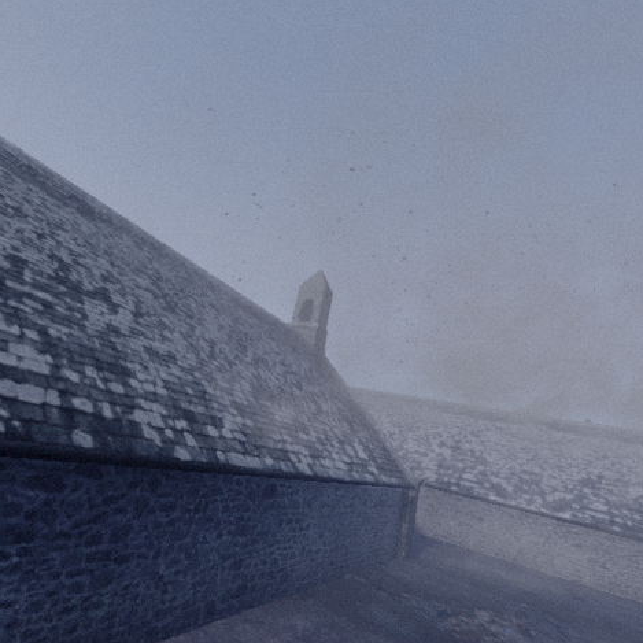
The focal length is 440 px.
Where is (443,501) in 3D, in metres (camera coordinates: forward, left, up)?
(28.40, -7.28, -10.90)

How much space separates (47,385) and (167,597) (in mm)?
4325

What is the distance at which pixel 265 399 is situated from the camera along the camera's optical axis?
12.8m

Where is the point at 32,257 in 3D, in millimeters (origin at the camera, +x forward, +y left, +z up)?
(7904, 5576, 1234)

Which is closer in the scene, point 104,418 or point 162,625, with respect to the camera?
point 104,418

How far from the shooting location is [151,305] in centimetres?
1081

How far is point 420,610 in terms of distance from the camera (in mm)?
13029

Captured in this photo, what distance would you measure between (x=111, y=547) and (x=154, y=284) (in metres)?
7.23

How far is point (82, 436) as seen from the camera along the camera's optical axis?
232 inches

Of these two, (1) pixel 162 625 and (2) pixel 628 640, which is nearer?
(1) pixel 162 625

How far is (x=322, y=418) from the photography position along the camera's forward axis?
1629 centimetres

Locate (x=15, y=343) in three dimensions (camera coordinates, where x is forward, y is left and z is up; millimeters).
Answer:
(5973, 4411, -317)

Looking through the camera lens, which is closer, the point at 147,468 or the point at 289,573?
the point at 147,468

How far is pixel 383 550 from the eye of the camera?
17991mm

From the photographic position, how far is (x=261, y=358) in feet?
49.5

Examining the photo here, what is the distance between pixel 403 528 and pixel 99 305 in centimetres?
1640

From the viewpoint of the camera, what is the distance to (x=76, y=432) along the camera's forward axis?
5850 millimetres

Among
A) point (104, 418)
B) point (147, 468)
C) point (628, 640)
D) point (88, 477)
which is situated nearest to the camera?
point (88, 477)

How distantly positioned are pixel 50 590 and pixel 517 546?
26532 millimetres

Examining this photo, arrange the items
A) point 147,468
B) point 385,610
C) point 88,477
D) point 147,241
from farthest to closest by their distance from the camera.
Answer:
point 147,241 → point 385,610 → point 147,468 → point 88,477

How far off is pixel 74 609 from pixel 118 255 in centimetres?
817

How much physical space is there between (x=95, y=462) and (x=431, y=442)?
29274 millimetres

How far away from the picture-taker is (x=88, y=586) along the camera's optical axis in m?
6.20
